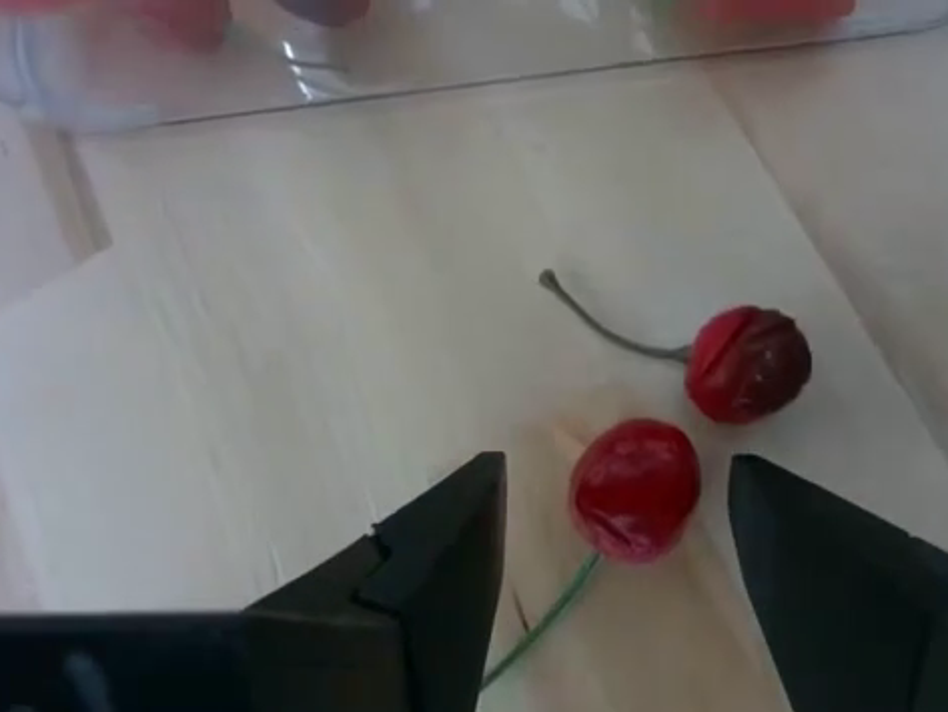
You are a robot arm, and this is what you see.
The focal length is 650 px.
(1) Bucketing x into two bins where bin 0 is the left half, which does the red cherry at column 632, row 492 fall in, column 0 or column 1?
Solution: column 1
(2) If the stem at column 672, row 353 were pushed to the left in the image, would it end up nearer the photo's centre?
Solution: yes
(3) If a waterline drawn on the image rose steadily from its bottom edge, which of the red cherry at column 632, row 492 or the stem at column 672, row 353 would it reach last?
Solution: the stem
